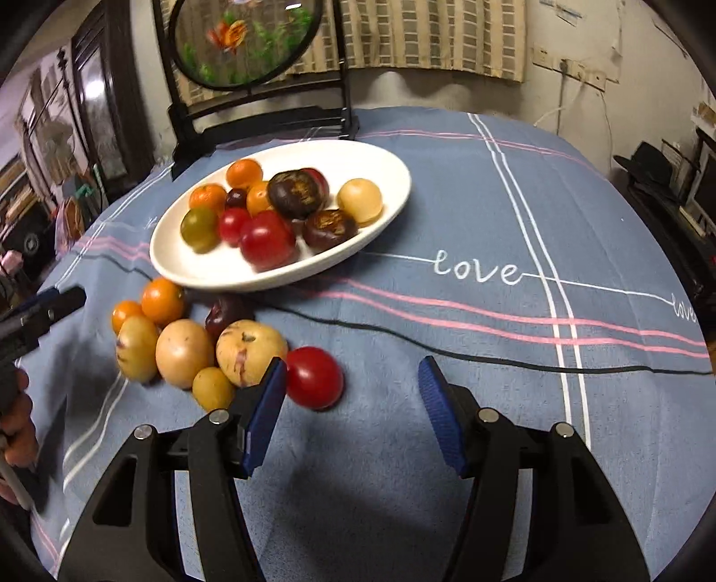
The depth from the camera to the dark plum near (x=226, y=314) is 6 inches.
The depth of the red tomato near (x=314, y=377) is 5 inches.
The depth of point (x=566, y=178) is 10 inches.
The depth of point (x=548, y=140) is 14 inches.
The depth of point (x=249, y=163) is 11 inches.
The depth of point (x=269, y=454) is 5 inches.
